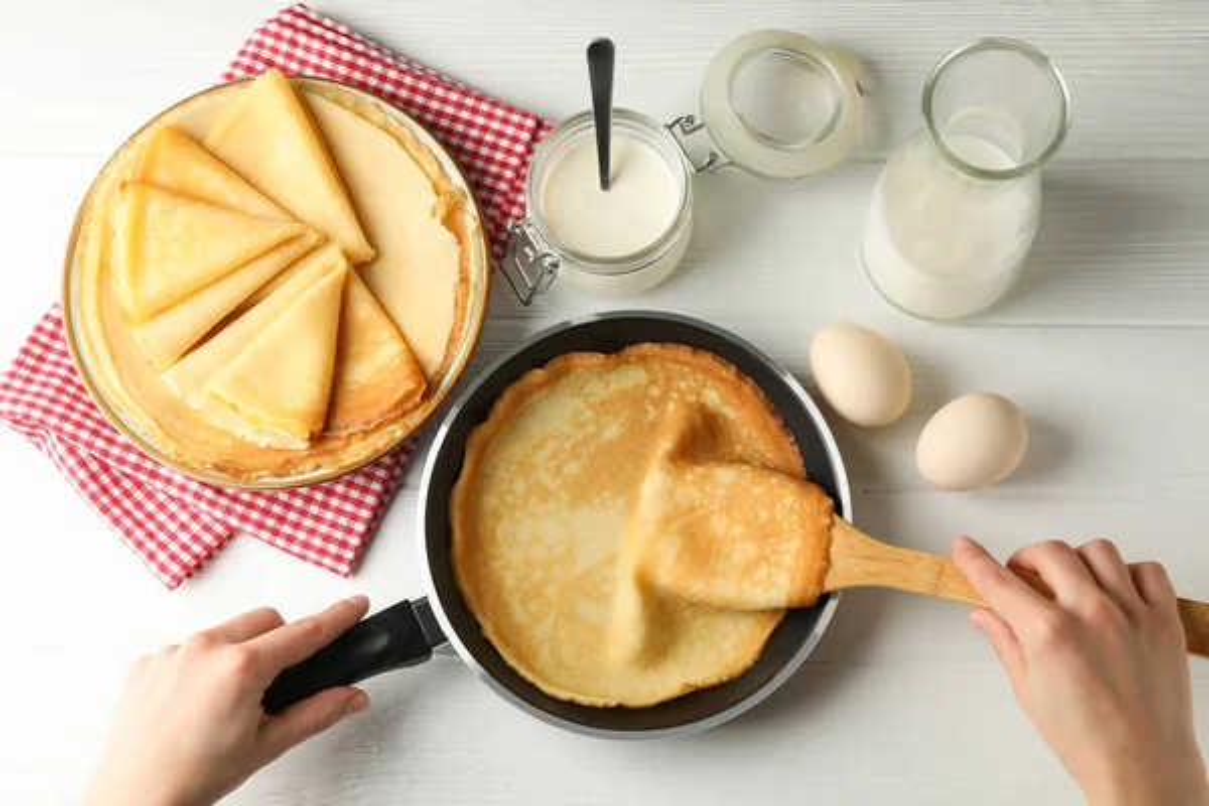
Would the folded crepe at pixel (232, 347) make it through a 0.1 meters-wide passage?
Yep.
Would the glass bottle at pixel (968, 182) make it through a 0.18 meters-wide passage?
Yep.
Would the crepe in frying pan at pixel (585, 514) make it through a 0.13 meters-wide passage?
Nope.
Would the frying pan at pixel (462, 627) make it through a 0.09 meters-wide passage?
Nope.
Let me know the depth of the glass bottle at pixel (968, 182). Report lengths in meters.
Close to 0.918 meters.
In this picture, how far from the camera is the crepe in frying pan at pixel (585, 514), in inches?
Roughly 37.7 inches from the viewpoint.
